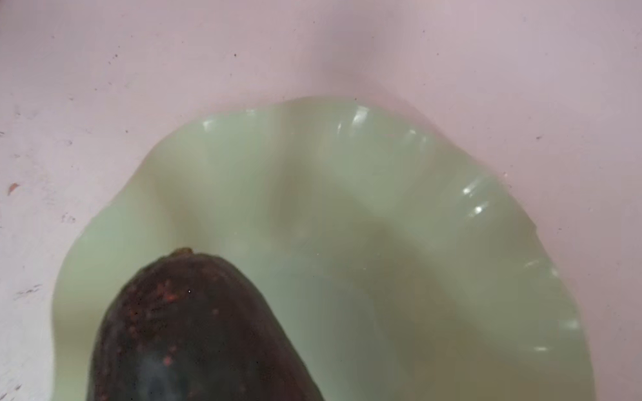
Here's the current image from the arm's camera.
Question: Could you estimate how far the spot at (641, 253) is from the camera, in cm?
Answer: 31.4 centimetres.

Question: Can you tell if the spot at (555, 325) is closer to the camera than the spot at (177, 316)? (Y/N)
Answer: N.

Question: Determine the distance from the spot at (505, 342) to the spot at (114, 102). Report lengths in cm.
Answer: 24.9 centimetres.

